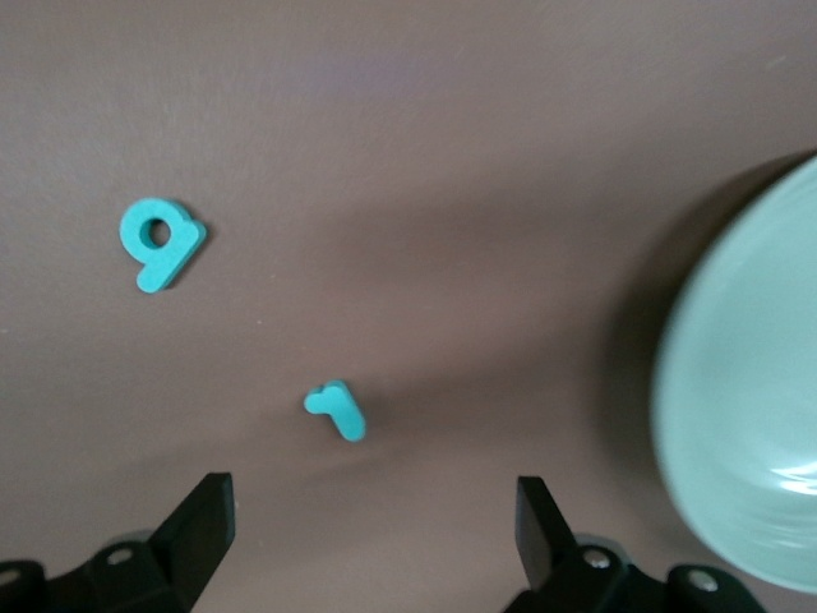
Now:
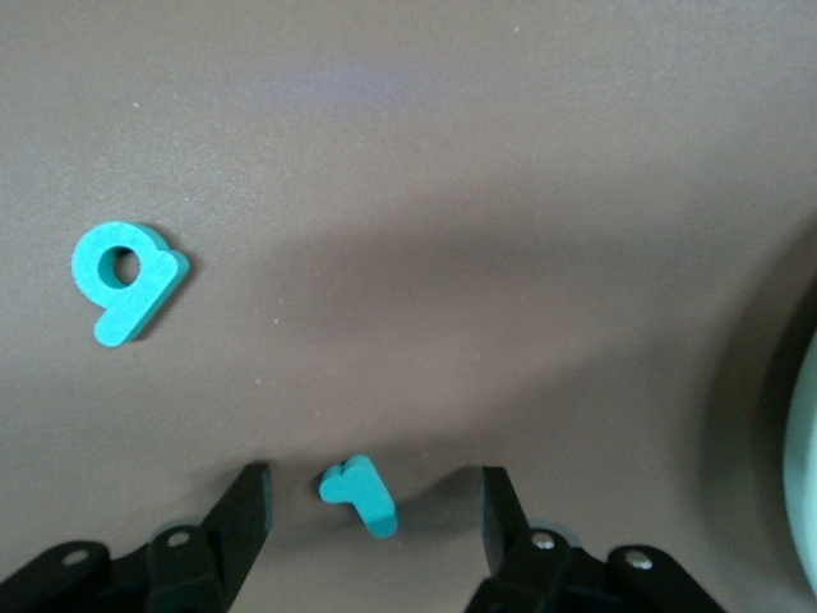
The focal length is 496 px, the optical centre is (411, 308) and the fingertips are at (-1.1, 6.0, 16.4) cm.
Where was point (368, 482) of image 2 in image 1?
[342, 397]
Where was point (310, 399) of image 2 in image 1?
[299, 336]
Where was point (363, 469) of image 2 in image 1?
[339, 390]
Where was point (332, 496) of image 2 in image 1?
[314, 408]
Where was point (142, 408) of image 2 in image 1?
[171, 339]
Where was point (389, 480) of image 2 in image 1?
[359, 398]
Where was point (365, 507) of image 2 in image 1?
[340, 418]
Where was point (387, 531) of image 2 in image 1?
[357, 436]
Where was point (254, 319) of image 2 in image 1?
[256, 275]
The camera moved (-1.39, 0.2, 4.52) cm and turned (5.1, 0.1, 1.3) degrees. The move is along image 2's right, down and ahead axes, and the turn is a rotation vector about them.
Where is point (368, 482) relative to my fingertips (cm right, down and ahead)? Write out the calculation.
Same point in image 1: (342, 397)
Lens distortion: small
Corrected for the turn = (342, 397) rotated by (-5.1, -0.1, -1.3) degrees = (342, 445)
Shift in y = 445 − 482 = -37 px
Pixels from centre = 445 − 308 = 137 px
Depth = (focal length × move down − pixels from centre × move ahead) ÷ shift = (496 × 0.2 − 137 × 4.52) ÷ (-37) = (99.2 − 619.24) ÷ (-37) = -520.04 ÷ (-37) = 14.1 cm
Right of the camera = (x − centre x) × depth ÷ focal length = (368 − 411) × 14.1 ÷ 496 = -1.2 cm
Down from the camera = (y − centre y) × depth ÷ focal length = (482 − 308) × 14.1 ÷ 496 = 4.9 cm
From the fingertips = (right, down, depth) − fingertips = (-1.2, 4.9, 14.1) − (-1.1, 6.0, 16.4) = (-0.1, -1.1, -2.3) cm
Between the fingers? maybe
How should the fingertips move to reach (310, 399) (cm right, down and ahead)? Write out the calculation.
Same point in image 1: (299, 336)
Lens distortion: small
Corrected for the turn = (299, 336) rotated by (-5.1, -0.1, -1.3) degrees = (298, 383)
Shift in y = 383 − 399 = -16 px
Pixels from centre = 383 − 308 = 75 px
Depth = (focal length × move down − pixels from centre × move ahead) ÷ shift = (496 × 0.2 − 75 × 4.52) ÷ (-16) = (99.2 − 339) ÷ (-16) = -239.8 ÷ (-16) = 15.0 cm
Right of the camera = (x − centre x) × depth ÷ focal length = (310 − 411) × 15.0 ÷ 496 = -3.1 cm
Down from the camera = (y − centre y) × depth ÷ focal length = (399 − 308) × 15.0 ÷ 496 = 2.8 cm
From the fingertips = (right, down, depth) − fingertips = (-3.1, 2.8, 15.0) − (-1.1, 6.0, 16.4) = (-2.0, -3.2, -1.4) cm
Between the fingers? no
